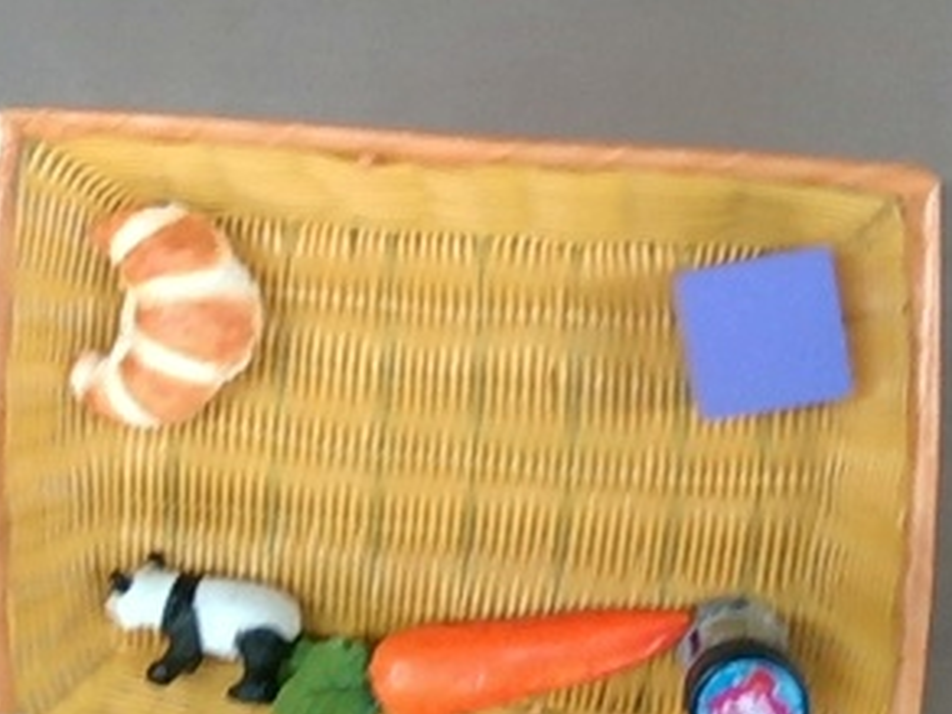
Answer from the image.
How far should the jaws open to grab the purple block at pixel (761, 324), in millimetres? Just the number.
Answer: 63
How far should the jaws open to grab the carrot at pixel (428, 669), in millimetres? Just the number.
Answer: 35
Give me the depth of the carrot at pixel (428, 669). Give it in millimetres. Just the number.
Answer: 553
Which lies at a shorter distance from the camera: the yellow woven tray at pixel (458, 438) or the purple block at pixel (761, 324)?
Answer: purple block
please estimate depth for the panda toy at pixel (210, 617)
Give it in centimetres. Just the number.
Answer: 56
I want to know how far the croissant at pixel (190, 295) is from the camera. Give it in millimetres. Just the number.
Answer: 540
